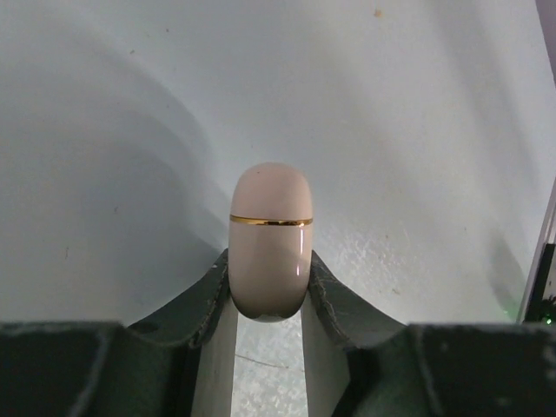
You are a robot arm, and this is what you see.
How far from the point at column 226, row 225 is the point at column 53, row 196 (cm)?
6.1 cm
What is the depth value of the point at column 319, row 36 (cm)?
17.8 cm
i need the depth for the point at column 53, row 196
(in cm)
10.8 cm
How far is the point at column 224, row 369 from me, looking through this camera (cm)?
9.3 cm
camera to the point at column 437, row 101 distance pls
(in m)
0.258 m
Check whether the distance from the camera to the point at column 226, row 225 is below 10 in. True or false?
true
